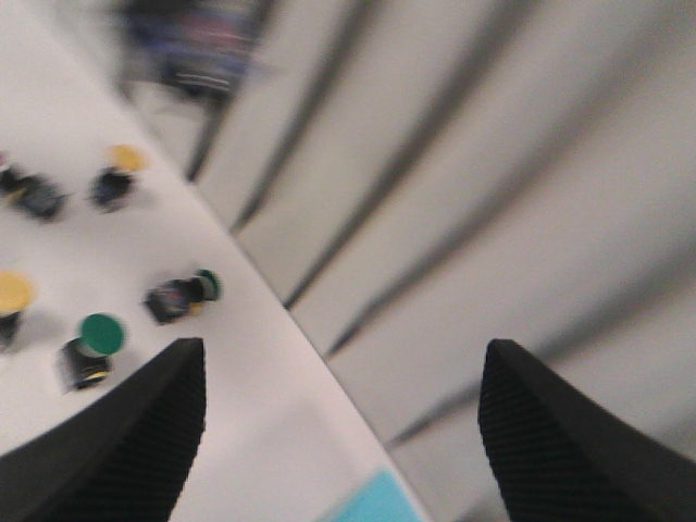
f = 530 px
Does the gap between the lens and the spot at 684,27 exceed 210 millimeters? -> Yes
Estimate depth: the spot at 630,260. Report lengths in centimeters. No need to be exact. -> It's roughly 44 centimeters from the lens.
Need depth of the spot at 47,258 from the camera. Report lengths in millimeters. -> Roughly 545 millimeters from the viewpoint.
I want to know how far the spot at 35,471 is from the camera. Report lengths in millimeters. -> That's 66 millimeters.
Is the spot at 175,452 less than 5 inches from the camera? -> Yes
